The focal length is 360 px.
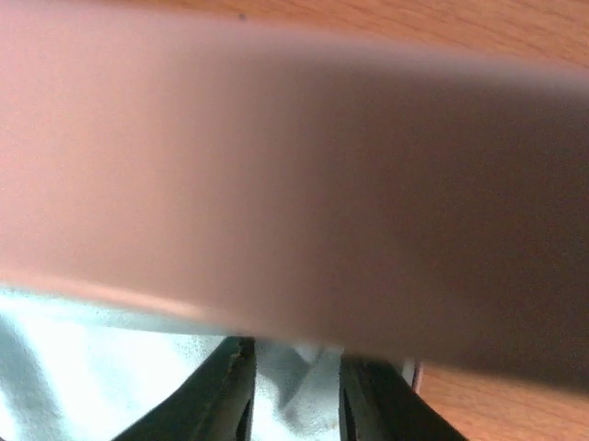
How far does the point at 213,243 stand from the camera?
0.311ft

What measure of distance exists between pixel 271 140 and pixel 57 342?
8.2 centimetres

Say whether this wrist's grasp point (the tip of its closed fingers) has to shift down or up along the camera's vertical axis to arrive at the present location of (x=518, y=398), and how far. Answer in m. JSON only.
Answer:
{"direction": "down", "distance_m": 0.017}

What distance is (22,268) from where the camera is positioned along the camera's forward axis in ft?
0.326

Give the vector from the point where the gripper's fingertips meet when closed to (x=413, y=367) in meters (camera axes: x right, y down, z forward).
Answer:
(0.031, 0.008, 0.003)

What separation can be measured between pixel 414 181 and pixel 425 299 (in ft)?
0.099

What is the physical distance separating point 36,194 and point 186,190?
0.141ft

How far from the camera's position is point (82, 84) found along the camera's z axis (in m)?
0.098

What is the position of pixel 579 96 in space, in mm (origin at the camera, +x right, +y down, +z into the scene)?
(73, -31, 91)

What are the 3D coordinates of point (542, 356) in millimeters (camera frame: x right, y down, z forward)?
(65, 36, 93)

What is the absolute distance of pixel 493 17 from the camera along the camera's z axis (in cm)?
9.0

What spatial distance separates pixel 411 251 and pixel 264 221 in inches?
1.50

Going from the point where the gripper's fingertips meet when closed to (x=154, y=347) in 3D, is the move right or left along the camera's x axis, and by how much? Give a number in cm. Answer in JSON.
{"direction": "left", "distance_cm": 4.0}

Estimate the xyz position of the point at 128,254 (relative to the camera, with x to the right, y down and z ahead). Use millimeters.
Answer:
(-45, 10, 97)

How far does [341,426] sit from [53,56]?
0.413ft

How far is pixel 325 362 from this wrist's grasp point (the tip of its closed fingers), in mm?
10

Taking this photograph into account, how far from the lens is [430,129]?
0.092 metres

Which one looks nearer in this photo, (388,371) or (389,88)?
(388,371)

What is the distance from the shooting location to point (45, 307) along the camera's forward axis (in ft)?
0.324

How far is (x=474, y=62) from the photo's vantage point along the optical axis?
9.2 cm

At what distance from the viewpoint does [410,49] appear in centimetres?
9.2

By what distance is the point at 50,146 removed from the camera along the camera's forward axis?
0.099m

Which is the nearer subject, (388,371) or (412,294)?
(388,371)

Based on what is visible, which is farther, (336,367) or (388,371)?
(336,367)

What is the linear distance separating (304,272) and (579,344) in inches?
2.88
